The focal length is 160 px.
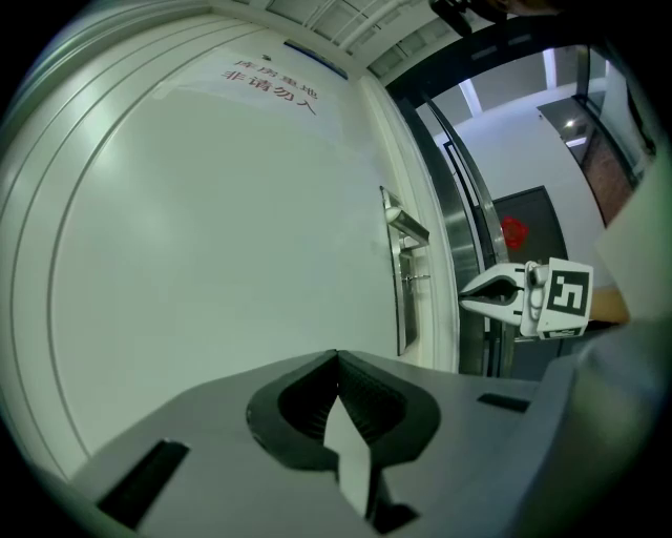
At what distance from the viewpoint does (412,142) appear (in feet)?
1.420

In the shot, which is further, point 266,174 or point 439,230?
point 439,230

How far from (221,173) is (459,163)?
1.558m

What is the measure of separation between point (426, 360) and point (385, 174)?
1.439ft

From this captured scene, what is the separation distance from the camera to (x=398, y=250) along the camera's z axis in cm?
28.4

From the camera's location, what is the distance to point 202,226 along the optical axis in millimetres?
112

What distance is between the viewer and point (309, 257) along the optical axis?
17.6 cm

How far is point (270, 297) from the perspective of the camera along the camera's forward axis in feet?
0.467

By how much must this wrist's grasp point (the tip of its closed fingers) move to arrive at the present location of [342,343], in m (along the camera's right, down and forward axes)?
(-0.001, 0.037, 0.074)

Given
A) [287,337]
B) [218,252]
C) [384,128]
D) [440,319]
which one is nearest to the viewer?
[218,252]

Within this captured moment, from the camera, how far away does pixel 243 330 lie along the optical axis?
12.1cm

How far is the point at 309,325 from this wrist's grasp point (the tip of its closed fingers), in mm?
64

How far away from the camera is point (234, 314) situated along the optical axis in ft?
0.393

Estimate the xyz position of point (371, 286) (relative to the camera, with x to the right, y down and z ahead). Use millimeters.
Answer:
(52, 26, 234)

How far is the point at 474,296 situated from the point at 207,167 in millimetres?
389

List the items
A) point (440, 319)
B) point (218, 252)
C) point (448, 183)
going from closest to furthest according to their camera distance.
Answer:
point (218, 252) → point (440, 319) → point (448, 183)

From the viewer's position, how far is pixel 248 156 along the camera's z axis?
0.146 metres

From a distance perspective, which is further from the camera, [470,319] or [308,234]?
[470,319]

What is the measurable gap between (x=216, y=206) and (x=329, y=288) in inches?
5.77

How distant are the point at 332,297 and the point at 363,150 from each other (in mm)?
332

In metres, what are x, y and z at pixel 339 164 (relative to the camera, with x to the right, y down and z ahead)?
(0.005, -0.180, 0.242)

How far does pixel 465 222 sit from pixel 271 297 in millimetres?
682

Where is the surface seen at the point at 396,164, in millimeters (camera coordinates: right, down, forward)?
(170, -299, 387)

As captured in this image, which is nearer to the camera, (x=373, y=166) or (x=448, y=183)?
(x=373, y=166)

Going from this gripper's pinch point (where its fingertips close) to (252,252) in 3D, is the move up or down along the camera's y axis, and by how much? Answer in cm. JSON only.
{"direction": "up", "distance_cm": 6.9}

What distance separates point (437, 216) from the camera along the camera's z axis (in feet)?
1.210

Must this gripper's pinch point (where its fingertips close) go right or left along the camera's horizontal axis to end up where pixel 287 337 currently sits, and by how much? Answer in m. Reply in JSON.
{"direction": "left", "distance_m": 0.057}
